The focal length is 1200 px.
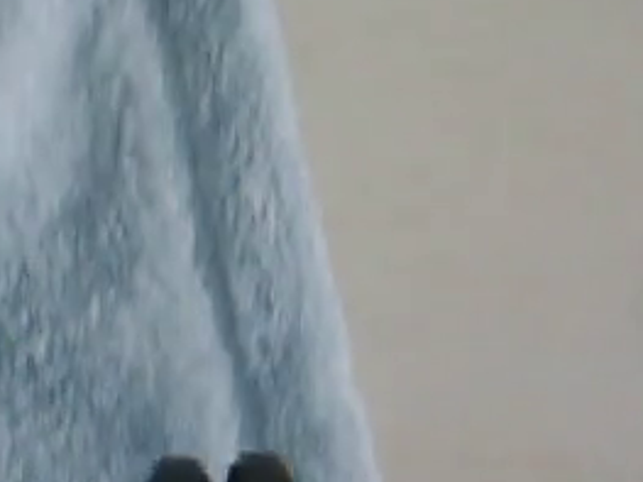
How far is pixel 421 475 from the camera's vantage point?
0.216 meters

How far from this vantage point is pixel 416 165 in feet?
0.742

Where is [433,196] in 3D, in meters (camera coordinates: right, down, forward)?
(0.021, -0.008, 0.227)

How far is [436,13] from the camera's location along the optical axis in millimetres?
233

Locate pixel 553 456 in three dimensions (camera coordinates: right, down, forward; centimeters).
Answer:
(4.2, 3.9, 22.5)

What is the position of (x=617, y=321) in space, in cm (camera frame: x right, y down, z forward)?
(5.6, 1.5, 23.3)

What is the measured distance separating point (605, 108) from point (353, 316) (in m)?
0.068

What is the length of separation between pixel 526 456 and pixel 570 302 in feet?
0.100

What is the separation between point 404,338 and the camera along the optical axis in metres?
0.220

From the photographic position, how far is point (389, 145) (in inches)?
8.86

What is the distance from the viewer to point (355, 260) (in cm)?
21.9

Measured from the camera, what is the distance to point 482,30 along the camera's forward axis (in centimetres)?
23.6

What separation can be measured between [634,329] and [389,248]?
5.0 centimetres

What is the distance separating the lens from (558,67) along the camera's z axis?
0.240m

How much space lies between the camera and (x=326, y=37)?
22.4 centimetres
